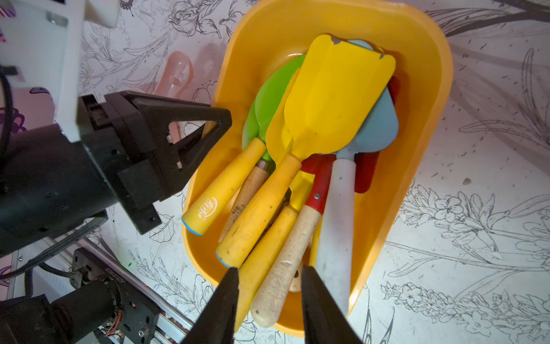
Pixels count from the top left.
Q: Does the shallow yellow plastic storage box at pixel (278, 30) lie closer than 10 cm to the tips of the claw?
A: no
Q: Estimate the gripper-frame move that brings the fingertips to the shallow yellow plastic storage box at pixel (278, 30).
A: right by 0.5 cm, up by 11.4 cm, forward by 14.6 cm
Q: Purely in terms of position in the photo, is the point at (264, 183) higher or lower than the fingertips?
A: higher
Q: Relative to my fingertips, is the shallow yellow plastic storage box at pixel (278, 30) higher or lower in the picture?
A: higher
